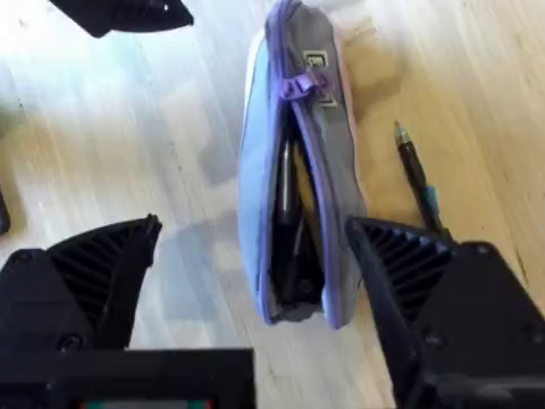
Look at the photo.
Quick one: depth of the table at pixel (517, 103)? Tell me briefly.
Estimated at 13.3 in.
Find out if the bag at pixel (295, 170) is farther than 20 in from the camera
No
Find out if pixel (387, 186) is farther than 6 in from the camera
Yes
Check the photo: how much farther is pixel (372, 109) than pixel (275, 128)? Tell me briefly.
About 3.4 in.
How far is pixel (92, 199) from where the picture was taken? Tell me briefly.
About 13.3 in from the camera.
Estimate, in the real 3D scene, the distance from the table at pixel (517, 103) to the bag at pixel (295, 170). Tell me briefly.
Close to 7.9 in.
